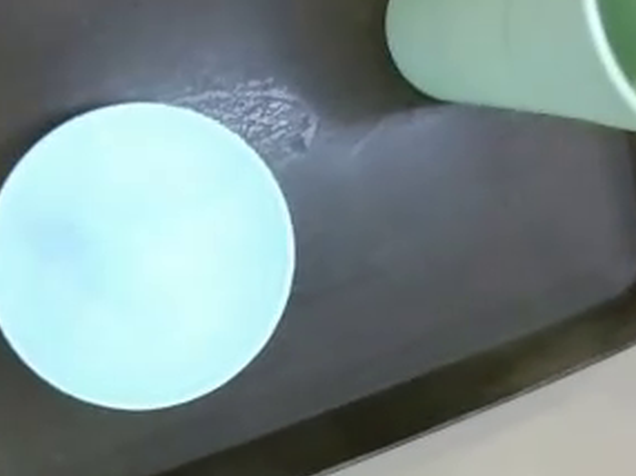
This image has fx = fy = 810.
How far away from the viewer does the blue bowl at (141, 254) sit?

29.1 cm

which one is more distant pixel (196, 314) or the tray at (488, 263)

the tray at (488, 263)

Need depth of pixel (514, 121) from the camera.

38.7 cm

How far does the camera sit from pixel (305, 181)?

35.9 cm

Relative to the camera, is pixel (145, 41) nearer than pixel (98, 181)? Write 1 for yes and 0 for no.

0

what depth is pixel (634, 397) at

44.8 cm

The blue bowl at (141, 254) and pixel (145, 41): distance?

9.7 cm

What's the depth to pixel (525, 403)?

42.3 cm

